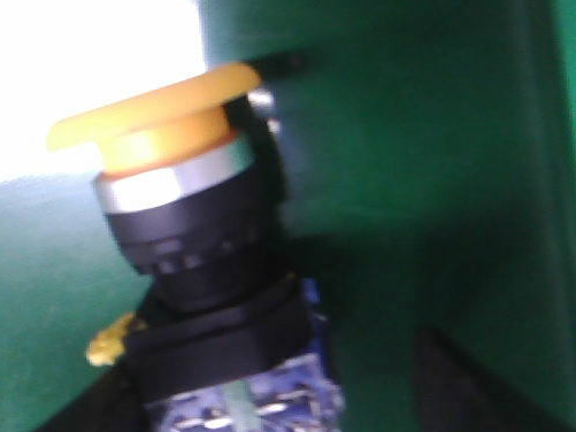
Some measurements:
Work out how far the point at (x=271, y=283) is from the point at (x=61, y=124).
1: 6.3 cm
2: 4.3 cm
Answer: 2
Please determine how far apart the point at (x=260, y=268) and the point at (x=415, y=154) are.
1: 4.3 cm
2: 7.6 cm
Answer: 1
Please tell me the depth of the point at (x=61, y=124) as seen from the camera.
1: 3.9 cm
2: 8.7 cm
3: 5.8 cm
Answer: 2
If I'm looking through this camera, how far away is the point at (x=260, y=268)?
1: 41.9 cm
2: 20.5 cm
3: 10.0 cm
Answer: 3
